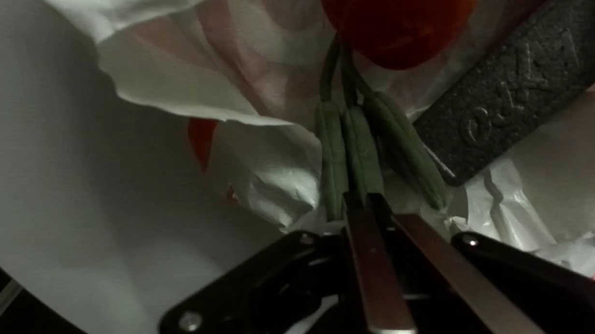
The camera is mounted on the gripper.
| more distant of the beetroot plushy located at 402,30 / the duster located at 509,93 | The duster. |
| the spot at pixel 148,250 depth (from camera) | 331 mm. |
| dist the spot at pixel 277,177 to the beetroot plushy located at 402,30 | 100 mm. |
